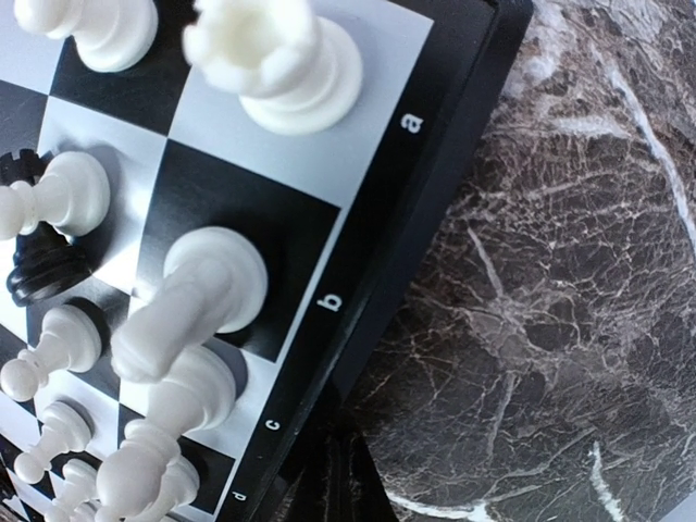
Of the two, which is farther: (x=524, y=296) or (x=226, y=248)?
(x=524, y=296)

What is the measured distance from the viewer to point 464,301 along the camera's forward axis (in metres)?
0.079

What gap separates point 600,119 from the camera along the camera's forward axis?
0.063m

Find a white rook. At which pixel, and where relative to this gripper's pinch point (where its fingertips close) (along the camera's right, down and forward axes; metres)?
(272, 56), offset (-0.006, -0.069, -0.067)

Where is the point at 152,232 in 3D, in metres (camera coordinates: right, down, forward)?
(-0.033, -0.005, 0.061)

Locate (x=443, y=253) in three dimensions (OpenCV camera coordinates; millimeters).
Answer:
(22, -2, 75)

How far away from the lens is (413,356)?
84mm

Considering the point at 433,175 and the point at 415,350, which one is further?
the point at 415,350

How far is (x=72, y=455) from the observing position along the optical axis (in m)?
0.087

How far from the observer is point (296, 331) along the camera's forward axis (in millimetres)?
64

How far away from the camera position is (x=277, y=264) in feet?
0.199

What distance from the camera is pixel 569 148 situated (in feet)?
0.216

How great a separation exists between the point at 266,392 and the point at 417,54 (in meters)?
0.065

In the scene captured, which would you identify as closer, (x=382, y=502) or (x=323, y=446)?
(x=382, y=502)

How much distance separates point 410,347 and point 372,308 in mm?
26

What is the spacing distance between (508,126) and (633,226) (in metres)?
0.041

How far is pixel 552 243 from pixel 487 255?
0.62 inches

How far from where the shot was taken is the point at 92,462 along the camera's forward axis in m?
0.086
